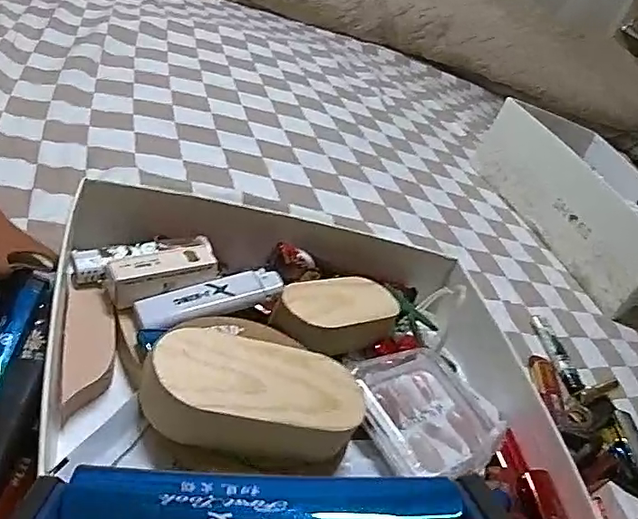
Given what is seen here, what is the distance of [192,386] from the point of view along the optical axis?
0.19m

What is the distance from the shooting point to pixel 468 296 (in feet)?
1.25

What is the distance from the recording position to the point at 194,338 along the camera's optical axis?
0.21 metres

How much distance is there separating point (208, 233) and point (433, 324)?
5.94 inches

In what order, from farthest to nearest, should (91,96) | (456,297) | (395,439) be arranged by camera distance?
1. (91,96)
2. (456,297)
3. (395,439)

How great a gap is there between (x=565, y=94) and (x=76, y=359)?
1.26m

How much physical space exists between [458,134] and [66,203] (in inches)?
25.44

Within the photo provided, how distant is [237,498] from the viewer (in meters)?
0.09

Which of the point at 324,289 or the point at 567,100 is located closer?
the point at 324,289

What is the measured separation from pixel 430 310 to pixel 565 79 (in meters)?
1.05

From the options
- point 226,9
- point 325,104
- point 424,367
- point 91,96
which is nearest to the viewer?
point 424,367

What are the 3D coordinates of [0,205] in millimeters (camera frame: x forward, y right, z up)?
(316, -202, 40)

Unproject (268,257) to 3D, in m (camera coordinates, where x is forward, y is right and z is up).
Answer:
(0.343, -0.031, 0.001)

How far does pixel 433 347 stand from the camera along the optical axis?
0.36 meters

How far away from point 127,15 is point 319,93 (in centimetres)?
28.0

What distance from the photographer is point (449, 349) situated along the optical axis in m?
0.38

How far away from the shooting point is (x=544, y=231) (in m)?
0.67

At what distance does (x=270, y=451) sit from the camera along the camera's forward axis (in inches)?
8.10

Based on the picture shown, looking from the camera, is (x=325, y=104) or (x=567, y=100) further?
(x=567, y=100)

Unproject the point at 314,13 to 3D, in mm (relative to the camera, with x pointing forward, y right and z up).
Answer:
(1005, 3, 477)

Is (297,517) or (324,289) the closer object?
(297,517)

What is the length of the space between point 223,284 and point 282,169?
0.787 ft

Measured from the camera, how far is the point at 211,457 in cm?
19.8
